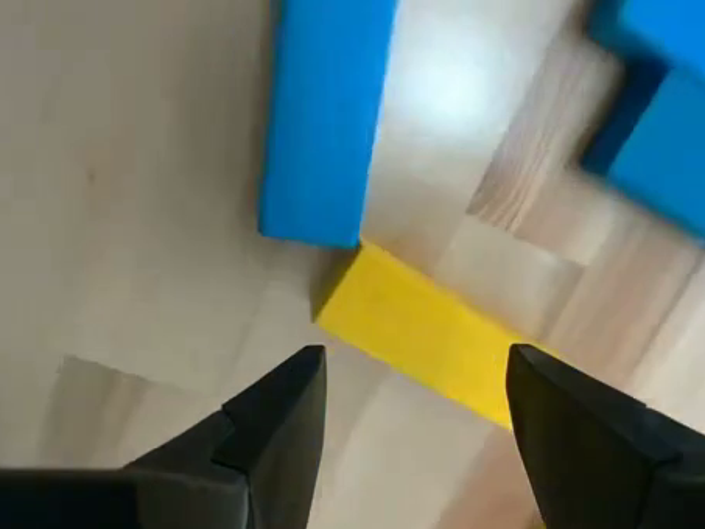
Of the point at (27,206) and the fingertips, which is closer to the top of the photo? The point at (27,206).
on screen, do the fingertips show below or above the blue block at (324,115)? Below.
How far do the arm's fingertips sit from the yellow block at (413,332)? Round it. Approx. 3 centimeters.
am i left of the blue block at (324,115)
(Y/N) N.
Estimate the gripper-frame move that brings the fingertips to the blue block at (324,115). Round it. 2 centimeters to the left, 5 centimeters up, 2 centimeters forward.
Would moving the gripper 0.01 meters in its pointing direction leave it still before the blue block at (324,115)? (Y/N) Y.
